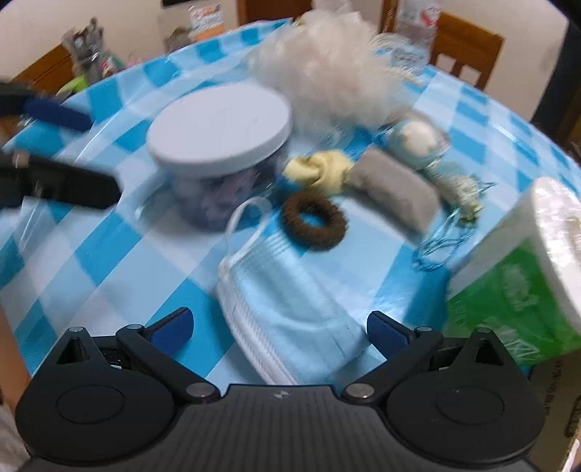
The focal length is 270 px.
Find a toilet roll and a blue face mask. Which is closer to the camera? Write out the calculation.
Toilet roll: at (511, 284), depth ≈ 9.8 cm
Blue face mask: at (291, 330), depth ≈ 13.0 cm
Comparison: 9.8 < 13.0
Closer to the camera: toilet roll
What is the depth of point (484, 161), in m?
0.248
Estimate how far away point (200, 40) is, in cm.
36.0
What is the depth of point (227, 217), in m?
0.187
